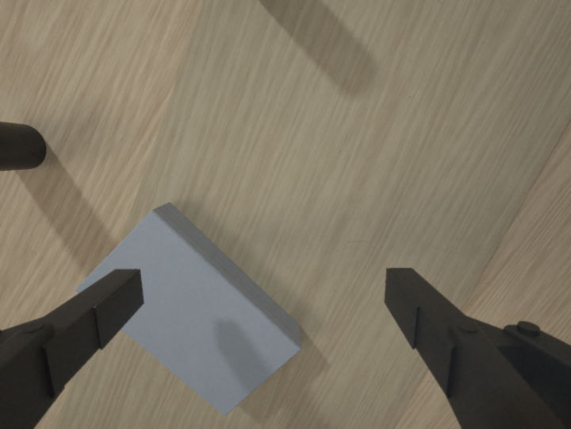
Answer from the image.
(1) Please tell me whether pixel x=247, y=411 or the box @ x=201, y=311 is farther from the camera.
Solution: Pixel x=247, y=411
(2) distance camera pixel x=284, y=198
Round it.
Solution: 19 cm
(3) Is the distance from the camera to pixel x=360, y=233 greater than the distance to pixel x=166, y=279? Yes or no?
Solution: Yes
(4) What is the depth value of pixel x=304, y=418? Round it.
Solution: 22 cm
